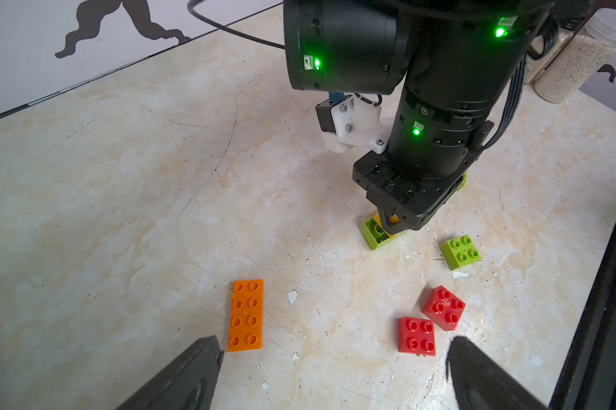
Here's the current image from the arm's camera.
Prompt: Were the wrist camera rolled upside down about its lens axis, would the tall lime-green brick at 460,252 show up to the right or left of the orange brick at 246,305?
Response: left

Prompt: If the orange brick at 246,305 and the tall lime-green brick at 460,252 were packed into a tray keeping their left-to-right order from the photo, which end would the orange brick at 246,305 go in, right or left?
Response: left

